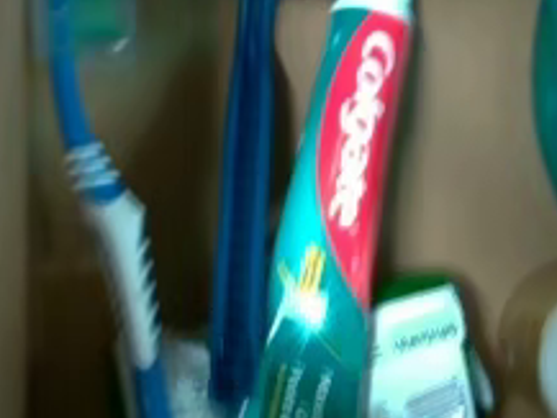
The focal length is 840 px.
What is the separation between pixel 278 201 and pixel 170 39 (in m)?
0.05

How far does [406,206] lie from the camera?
230 millimetres

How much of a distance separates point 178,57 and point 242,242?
0.167 ft

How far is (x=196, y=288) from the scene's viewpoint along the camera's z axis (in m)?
0.22

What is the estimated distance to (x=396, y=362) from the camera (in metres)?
0.20

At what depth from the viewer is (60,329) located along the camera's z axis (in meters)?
0.21

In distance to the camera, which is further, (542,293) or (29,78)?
(542,293)

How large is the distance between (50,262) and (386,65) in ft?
0.32

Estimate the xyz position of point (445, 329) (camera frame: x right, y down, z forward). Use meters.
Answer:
(0.042, 0.030, 0.208)

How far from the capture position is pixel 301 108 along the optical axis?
22.2 centimetres

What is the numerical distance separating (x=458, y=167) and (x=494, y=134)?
14mm

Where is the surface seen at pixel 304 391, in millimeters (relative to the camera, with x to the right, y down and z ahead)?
(6, 41, 188)

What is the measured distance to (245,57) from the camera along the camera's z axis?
0.22 m

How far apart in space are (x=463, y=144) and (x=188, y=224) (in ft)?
0.26

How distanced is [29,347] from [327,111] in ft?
0.30

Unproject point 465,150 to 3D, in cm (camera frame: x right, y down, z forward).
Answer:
(5.3, -1.7, 23.2)

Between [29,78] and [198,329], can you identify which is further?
[198,329]

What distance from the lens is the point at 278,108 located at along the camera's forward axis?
0.725 feet

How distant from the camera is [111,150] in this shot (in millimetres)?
214

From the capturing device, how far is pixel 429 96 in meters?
0.23
